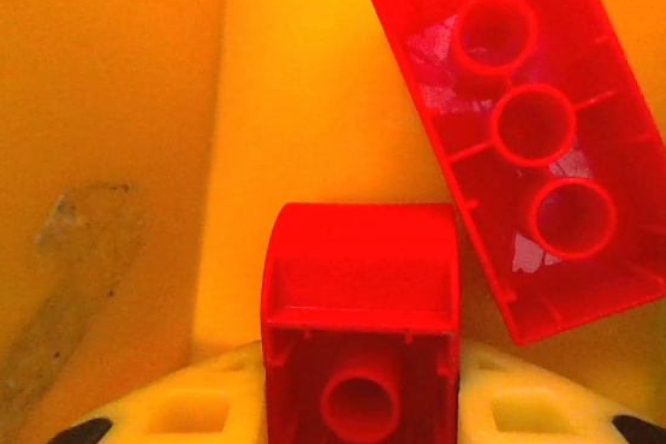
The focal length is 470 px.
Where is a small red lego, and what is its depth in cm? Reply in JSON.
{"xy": [583, 229], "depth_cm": 7.0}
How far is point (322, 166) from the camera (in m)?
0.103
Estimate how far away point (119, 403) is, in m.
0.067
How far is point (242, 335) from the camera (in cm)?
11.2
